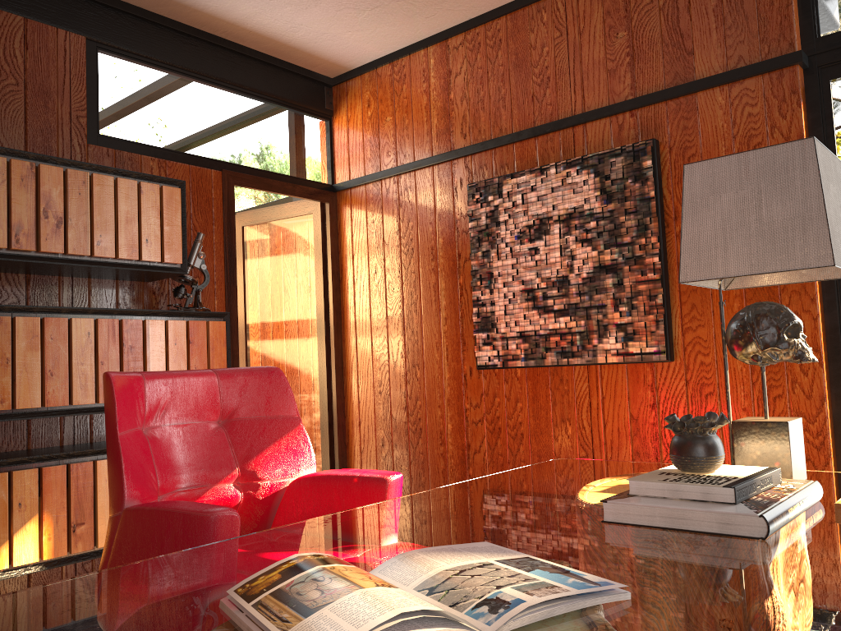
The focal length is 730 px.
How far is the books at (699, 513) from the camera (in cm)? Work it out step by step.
Edges: (603, 517), (821, 499)
Actual size ~ 40.9 cm
Size in the image = sqrt((821 - 603)**2 + (517 - 499)**2) = 219 px
Distance = focal length * actual size / size in the image = 730 * 40.9 / 219 = 136.3 cm
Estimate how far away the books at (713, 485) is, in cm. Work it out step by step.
Edges: (630, 478), (773, 486)
Actual size ~ 27.2 cm
Size in the image = sqrt((773 - 630)**2 + (486 - 478)**2) = 143 px
Distance = focal length * actual size / size in the image = 730 * 27.2 / 143 = 138.9 cm
